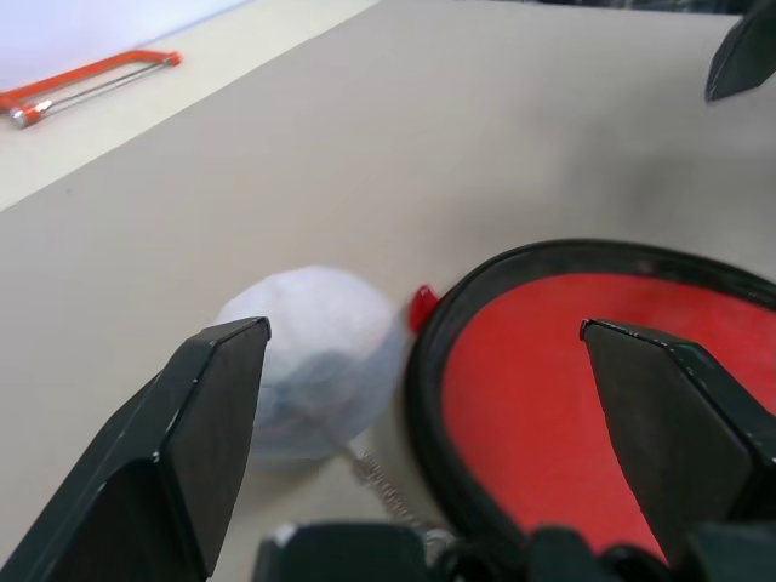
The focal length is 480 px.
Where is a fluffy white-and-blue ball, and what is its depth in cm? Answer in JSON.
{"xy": [335, 348], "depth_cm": 15.0}
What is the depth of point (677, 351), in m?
0.074
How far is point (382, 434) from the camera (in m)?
0.189
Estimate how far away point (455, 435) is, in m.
0.174
